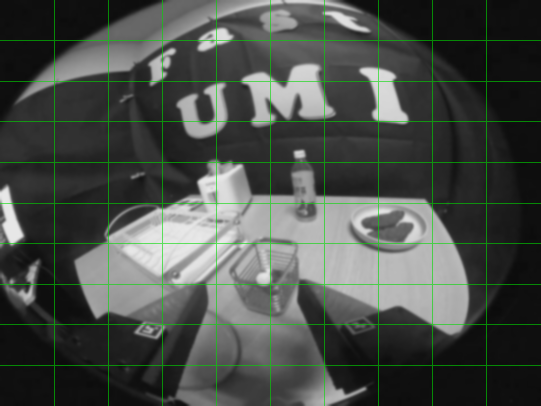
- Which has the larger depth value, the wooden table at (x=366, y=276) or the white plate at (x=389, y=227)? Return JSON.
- {"result": "white plate"}
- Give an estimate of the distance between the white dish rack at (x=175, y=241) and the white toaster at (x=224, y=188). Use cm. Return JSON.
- {"result_cm": 23.7}
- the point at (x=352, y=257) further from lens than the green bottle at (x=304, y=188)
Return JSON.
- {"result": false}
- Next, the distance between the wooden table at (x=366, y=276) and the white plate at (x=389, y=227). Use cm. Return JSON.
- {"result_cm": 17.9}
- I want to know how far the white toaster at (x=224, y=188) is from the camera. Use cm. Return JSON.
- {"result_cm": 54.0}
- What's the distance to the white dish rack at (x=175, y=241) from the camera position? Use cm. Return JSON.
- {"result_cm": 48.5}
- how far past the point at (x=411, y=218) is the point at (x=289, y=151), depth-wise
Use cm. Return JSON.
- {"result_cm": 34.0}
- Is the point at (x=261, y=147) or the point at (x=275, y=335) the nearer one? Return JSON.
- {"result": "point at (x=275, y=335)"}
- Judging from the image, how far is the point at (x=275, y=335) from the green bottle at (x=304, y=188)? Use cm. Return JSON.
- {"result_cm": 37.6}
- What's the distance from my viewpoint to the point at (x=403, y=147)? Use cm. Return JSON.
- {"result_cm": 54.7}
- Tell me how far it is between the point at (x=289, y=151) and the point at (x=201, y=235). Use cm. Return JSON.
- {"result_cm": 49.0}
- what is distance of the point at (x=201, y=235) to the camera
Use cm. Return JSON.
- {"result_cm": 49.2}
